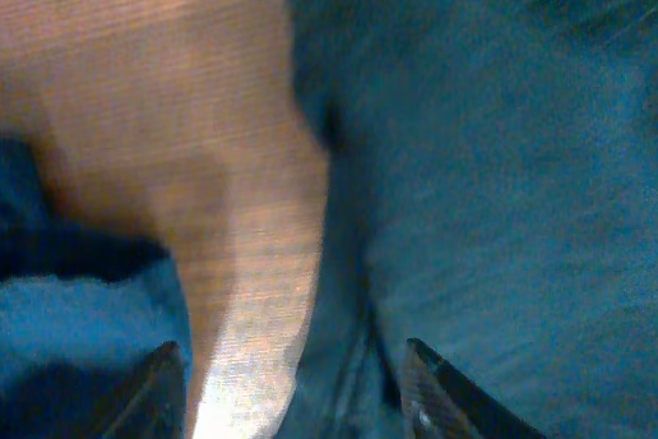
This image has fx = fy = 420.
How much does the wrist need to advance for the fingertips to be even with the dark garment near (500,100)? Answer in a sentence. The forward offset of the dark garment near (500,100) from the gripper's fingertips along the approach axis is 0.062 metres.
How much does the wrist need to advance for the fingertips to be even with the navy cloth near (35,301)? Answer in a sentence. The forward offset of the navy cloth near (35,301) from the gripper's fingertips along the approach axis is 0.036 metres.
what's the side-to-side gap from the fingers to the navy cloth near (35,301)
Answer in a sentence. The lateral move that lines the hand up with the navy cloth near (35,301) is 0.084 metres left.
lateral offset of the dark garment near (500,100) from the gripper fingers? Answer in a sentence. The sideways correction needed to align the end effector with the dark garment near (500,100) is 0.065 metres right.
